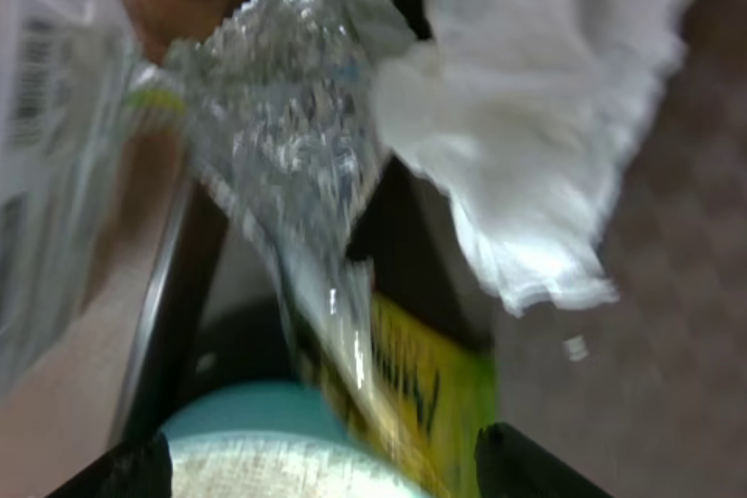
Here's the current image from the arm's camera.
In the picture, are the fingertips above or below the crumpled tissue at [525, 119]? below
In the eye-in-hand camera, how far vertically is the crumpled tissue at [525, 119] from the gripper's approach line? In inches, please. up by 2.0 inches
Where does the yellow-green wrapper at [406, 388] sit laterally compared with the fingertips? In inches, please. right by 0.8 inches
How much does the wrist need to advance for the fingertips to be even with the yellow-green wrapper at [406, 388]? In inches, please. ~1.2 inches
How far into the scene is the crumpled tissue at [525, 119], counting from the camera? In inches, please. ~4.9 inches
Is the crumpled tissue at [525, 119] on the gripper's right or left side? right
